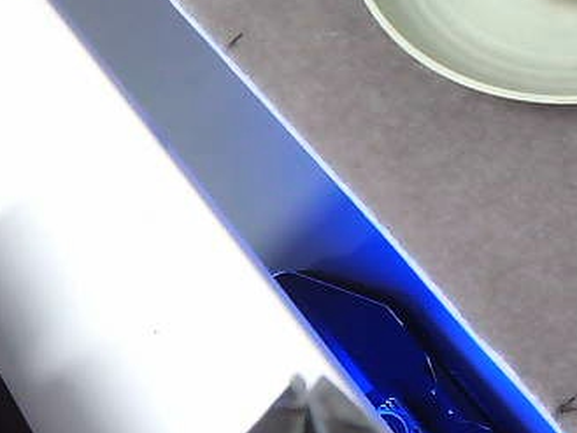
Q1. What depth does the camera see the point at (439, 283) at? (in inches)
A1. The camera is 12.3 in from the point at (439, 283).

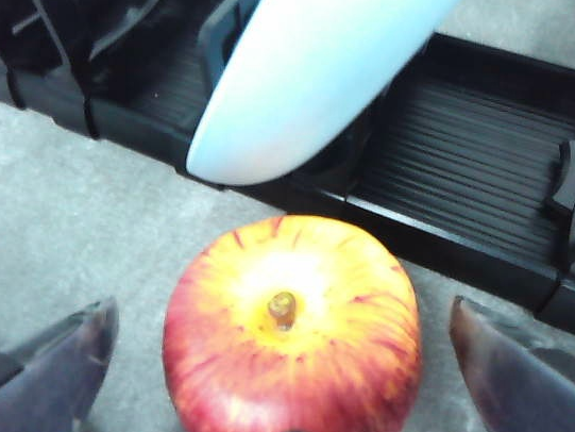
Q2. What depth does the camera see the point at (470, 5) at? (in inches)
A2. The camera is 10.4 in from the point at (470, 5).

